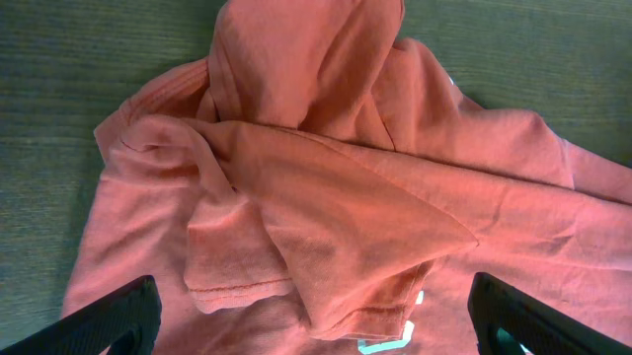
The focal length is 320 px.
How far does the fabric seen at (317, 190) sit from the gripper fingertips?
~7.3 centimeters
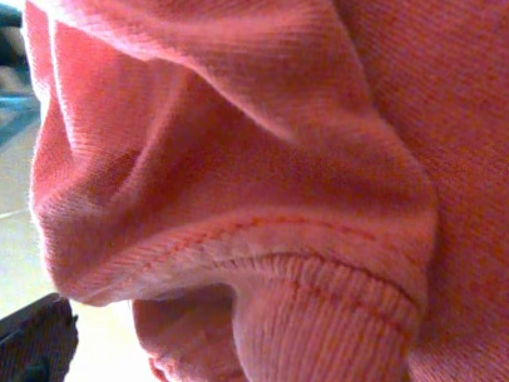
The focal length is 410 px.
How far does the fabric seen at (243, 192) sit from the gripper fingertips?
~3.3 centimeters
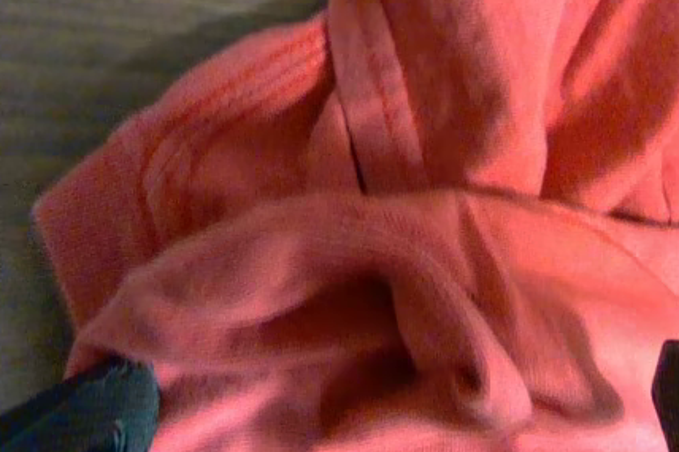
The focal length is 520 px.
How far does the red cloth seen at (451, 195) sit from the gripper fingertips?
~3.4 centimeters
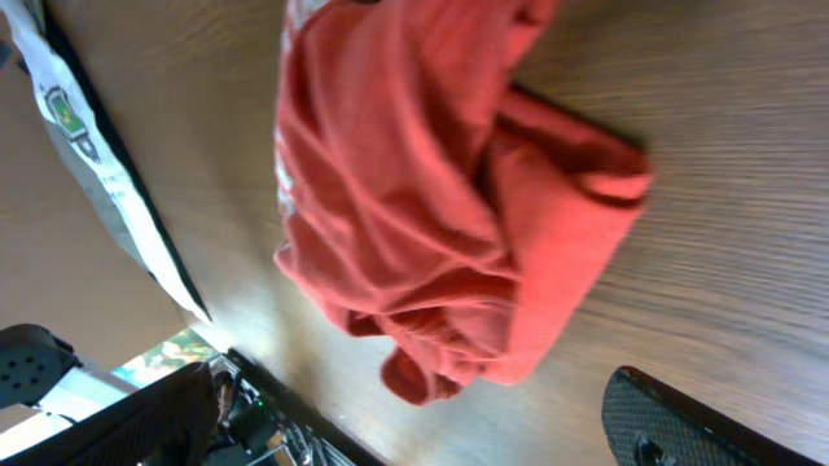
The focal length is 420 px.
How far does the red cloth seen at (461, 196) sit from the gripper fingertips?
~7.9 centimeters
